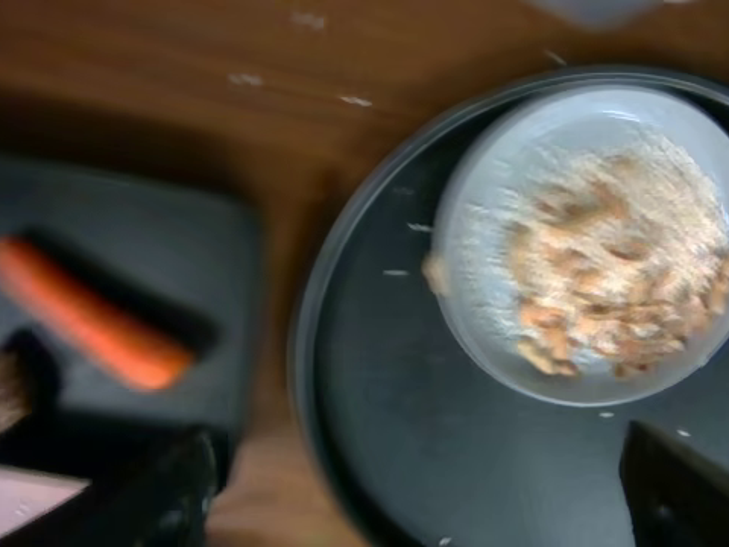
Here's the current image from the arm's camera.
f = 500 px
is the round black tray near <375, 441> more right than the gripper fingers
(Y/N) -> N
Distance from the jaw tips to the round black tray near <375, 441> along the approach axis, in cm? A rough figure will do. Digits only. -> 18
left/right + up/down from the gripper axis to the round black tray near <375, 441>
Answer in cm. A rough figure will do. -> left by 3, down by 17
